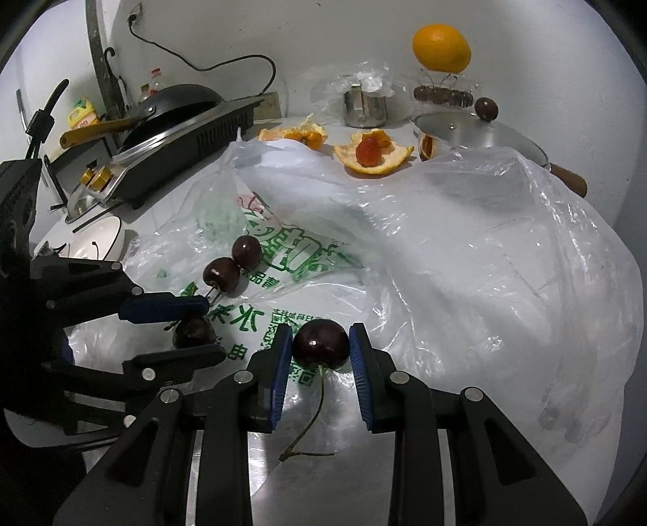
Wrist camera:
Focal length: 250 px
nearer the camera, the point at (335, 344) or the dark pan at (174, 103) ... point at (335, 344)
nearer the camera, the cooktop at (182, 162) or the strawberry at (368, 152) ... strawberry
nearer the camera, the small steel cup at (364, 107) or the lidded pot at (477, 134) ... lidded pot
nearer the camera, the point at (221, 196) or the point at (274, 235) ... point at (221, 196)
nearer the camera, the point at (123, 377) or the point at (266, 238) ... point at (123, 377)
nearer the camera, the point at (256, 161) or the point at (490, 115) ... point at (256, 161)
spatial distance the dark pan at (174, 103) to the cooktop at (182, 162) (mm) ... 187
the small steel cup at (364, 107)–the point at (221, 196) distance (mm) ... 350
